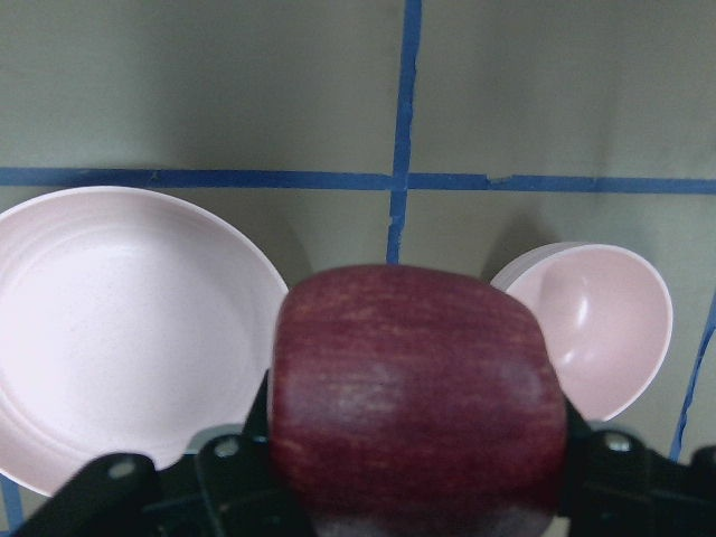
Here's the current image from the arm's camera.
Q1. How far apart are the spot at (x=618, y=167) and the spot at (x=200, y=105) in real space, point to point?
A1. 25.8 cm

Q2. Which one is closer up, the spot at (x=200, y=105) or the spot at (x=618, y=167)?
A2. It looks like the spot at (x=200, y=105) is nearer.

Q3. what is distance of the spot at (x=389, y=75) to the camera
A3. Looks like 29.4 cm.

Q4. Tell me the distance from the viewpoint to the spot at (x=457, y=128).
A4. Estimated at 31.0 cm.

